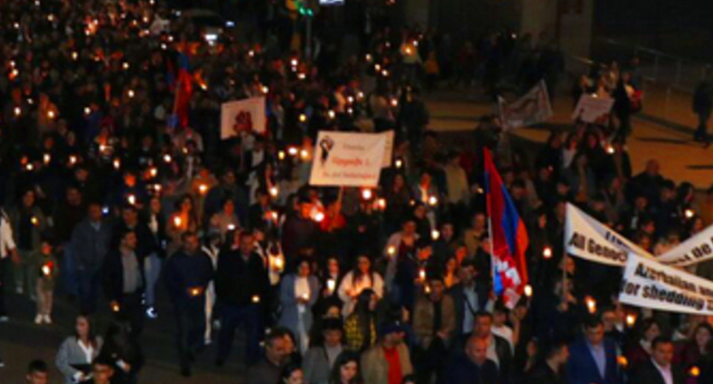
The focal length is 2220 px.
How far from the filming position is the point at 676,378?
50.9 feet

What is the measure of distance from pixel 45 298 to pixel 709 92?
51.6 ft

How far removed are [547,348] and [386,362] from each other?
50.3 inches

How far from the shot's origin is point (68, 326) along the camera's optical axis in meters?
20.5

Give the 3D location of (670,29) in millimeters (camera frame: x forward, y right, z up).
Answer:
(43738, 6186, 3203)

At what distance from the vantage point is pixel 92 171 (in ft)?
74.0

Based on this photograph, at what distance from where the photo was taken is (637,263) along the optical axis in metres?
14.9

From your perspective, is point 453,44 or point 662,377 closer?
point 662,377

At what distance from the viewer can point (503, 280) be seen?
17302 millimetres

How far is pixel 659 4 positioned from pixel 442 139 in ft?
36.0

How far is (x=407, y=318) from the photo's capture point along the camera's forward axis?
56.6 ft

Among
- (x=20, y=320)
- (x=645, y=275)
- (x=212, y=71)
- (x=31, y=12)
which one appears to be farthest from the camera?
(x=31, y=12)

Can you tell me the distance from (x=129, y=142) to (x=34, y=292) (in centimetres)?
436

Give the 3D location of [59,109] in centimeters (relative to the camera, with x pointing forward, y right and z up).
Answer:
(2866, -385, 108)

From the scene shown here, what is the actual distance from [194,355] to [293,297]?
1664 millimetres

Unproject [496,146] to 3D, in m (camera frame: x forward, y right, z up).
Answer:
(26.86, 1.70, 0.55)

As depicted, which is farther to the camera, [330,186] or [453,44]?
[453,44]

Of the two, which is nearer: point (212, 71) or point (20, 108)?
point (20, 108)

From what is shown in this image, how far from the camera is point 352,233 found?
816 inches

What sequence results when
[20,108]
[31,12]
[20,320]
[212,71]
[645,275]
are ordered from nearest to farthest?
[645,275]
[20,320]
[20,108]
[212,71]
[31,12]

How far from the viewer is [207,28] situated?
154 feet

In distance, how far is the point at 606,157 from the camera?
82.6 feet

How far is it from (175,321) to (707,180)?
12546mm
